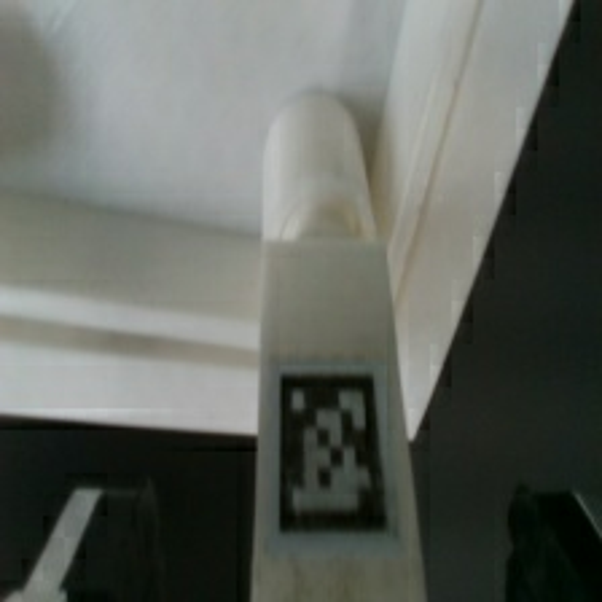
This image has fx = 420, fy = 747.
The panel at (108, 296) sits 13 cm from the camera.
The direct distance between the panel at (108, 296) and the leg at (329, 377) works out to 7 cm.
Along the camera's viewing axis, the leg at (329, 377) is 9 cm out.
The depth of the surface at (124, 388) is 14 cm.
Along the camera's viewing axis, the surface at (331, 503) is 8 cm out.
